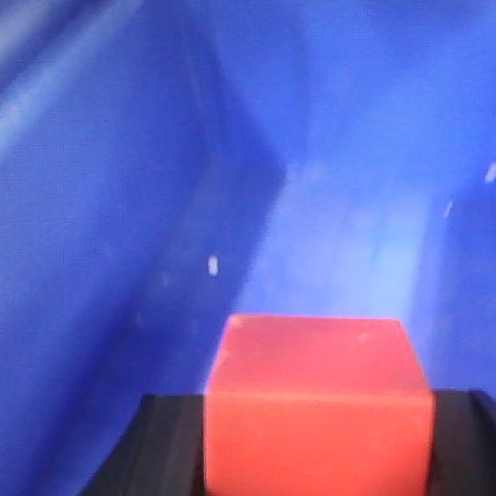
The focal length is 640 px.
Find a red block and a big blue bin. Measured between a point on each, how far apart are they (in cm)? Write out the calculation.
Red block: at (321, 401), depth ≈ 9.4 cm
Big blue bin: at (478, 163), depth ≈ 47.8 cm
Offset across the image ≈ 15.5 cm
Depth offset = 47.8 - 9.4 = 38.4 cm
Total distance = sqrt(offset across the image^2 + depth offset^2) = sqrt(15.5^2 + 38.4^2) = 41.4 cm
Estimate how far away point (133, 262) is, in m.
0.426
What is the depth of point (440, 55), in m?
0.429
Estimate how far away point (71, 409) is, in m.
0.373
